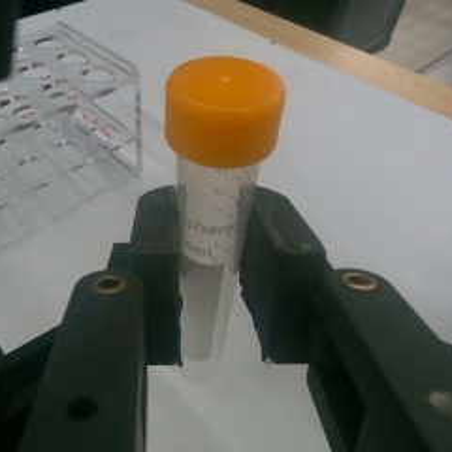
Operator: Give me the range from the camera to the orange cap.
[1] 5.9 cm [2] 3.6 cm [3] 2.2 cm
Robot: 1
Operator: What width must the gripper clear to close on the orange cap in cm?
Robot: 1.7 cm.
